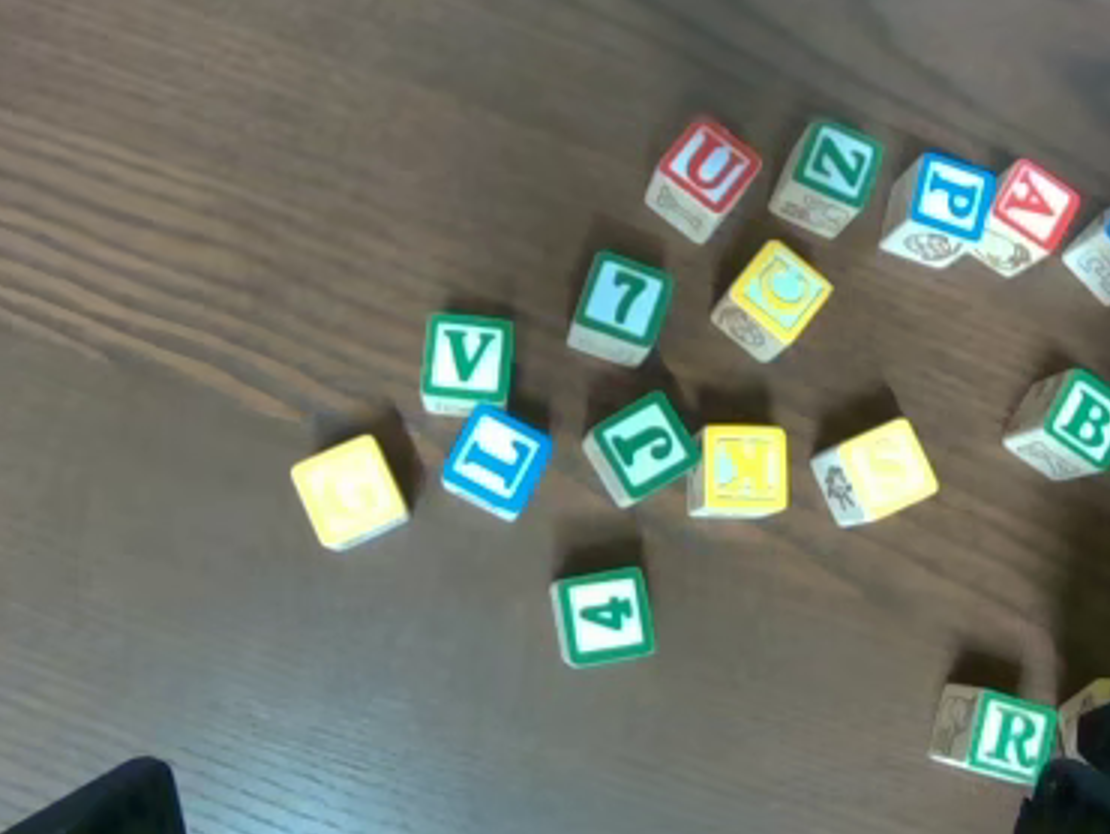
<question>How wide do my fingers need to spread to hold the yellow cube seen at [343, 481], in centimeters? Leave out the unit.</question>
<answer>3.1</answer>
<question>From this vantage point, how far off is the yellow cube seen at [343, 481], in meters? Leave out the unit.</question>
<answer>0.331</answer>
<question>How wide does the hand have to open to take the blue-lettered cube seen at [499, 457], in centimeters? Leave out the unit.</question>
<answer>3.1</answer>
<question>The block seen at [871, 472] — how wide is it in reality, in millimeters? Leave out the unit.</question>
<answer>38</answer>
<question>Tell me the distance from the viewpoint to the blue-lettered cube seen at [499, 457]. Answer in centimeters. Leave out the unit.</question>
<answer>33.8</answer>
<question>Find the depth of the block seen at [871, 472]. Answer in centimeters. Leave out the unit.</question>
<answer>35.4</answer>
